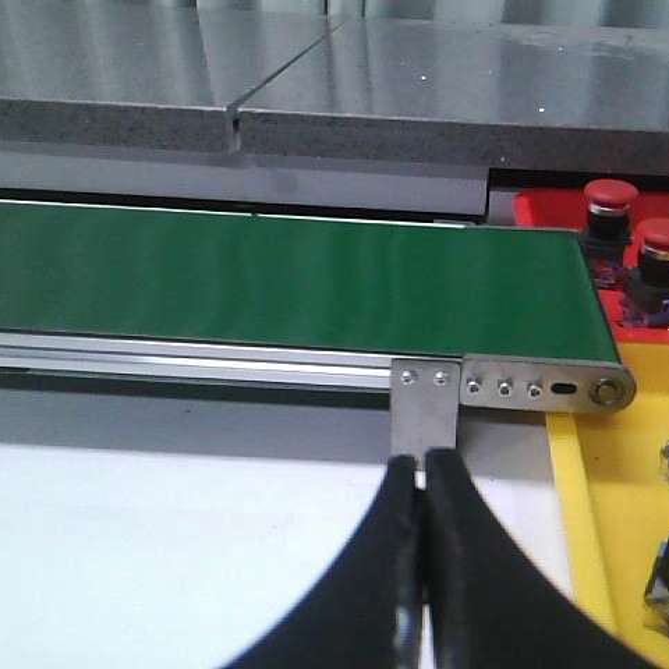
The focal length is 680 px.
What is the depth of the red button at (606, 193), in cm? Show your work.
True size ≈ 3.7 cm
Edge pixels: (584, 193), (637, 193)
Apparent size = 637 − 584 = 53 px
Distance = focal length × true size / apparent size = 680 × 3.7 / 53 = 47.5 cm
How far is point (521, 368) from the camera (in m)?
0.32
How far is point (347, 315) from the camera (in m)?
0.35
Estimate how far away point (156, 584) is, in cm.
29.1
